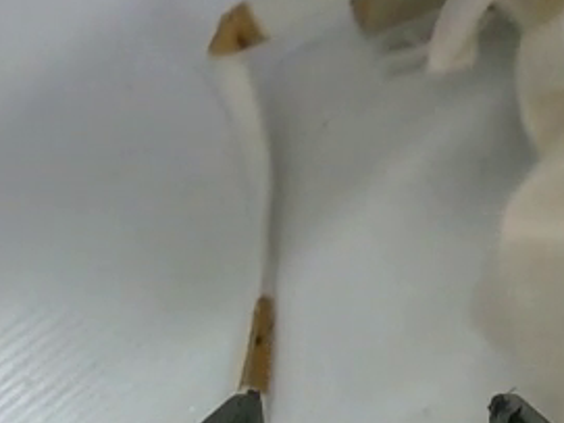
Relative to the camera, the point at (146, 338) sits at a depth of 267 mm.
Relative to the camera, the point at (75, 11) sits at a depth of 296 mm.
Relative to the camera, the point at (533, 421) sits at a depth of 120 mm.
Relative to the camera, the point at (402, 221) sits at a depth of 281 mm.
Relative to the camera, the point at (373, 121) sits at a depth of 290 mm.
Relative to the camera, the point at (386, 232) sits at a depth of 280 mm.
